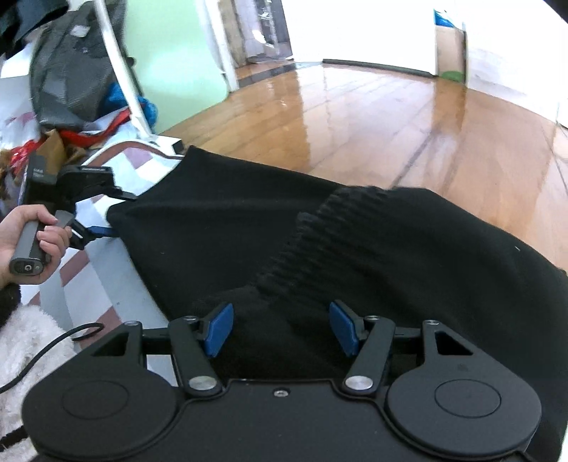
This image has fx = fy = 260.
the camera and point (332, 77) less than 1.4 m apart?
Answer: yes
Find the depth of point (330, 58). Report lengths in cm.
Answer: Around 128.7 cm.
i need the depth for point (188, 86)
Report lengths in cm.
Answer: About 86.4 cm from the camera.
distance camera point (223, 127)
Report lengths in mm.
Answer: 649 mm, roughly.
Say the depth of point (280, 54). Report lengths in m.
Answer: 1.785 m.
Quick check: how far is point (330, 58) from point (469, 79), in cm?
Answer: That's roughly 86.3 cm.
